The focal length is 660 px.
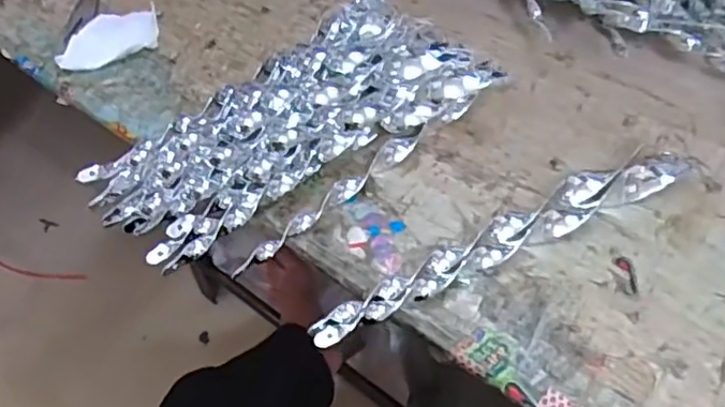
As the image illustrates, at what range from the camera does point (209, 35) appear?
64.2 cm

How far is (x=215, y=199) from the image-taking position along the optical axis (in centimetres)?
47.6

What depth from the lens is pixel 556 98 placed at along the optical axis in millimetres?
556

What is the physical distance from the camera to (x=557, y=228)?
440 mm

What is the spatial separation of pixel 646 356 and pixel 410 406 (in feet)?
2.262

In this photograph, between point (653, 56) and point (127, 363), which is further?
point (127, 363)

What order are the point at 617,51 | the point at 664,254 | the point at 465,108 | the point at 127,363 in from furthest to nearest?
the point at 127,363
the point at 617,51
the point at 465,108
the point at 664,254

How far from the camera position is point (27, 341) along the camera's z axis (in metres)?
1.261

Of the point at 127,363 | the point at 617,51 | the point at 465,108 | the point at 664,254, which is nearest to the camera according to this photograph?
the point at 664,254

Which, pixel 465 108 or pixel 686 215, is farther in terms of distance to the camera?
pixel 465 108

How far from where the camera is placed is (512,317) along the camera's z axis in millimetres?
413

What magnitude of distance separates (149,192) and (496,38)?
349 mm

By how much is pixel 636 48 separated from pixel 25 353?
117.3cm

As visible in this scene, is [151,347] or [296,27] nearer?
[296,27]

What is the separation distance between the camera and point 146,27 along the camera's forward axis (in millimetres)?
629

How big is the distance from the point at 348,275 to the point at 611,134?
0.246 meters

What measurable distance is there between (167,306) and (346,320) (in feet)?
3.028

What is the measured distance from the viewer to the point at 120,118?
1.861ft

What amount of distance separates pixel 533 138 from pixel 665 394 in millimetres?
222

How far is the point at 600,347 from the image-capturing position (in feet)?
1.302

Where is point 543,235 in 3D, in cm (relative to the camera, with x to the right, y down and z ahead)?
(12.1, 2.1, 44.1)

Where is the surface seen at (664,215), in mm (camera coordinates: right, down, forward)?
(213, 9, 463)

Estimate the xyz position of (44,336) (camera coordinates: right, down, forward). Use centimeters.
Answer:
(-61.3, 25.8, 126.9)
